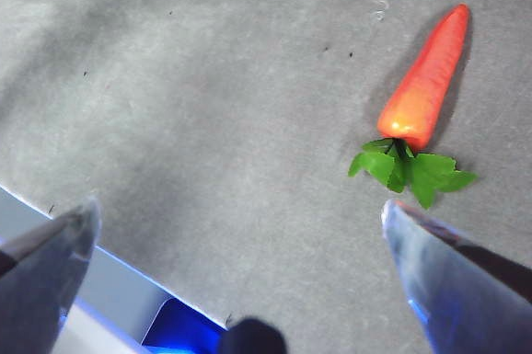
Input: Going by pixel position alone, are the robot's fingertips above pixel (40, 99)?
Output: No.
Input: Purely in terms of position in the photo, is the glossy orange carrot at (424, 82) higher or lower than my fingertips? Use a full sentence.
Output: In the photo, the glossy orange carrot at (424, 82) appears higher than the fingertips.
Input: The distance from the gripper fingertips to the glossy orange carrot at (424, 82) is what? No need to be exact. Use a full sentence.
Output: The separation between the fingertips and the glossy orange carrot at (424, 82) measures 0.24 m.
